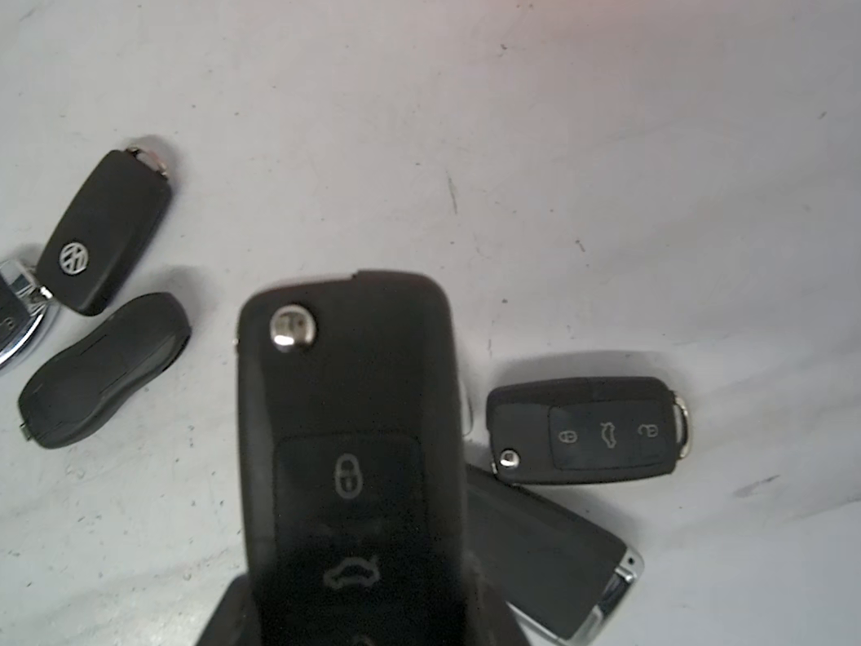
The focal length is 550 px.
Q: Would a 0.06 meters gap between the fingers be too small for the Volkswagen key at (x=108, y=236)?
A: No
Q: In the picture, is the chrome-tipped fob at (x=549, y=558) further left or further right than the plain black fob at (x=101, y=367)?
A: Right
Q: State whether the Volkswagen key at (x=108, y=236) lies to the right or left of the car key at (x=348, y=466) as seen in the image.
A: Left
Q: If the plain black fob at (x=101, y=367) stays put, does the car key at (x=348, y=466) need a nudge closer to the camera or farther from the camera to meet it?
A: Farther
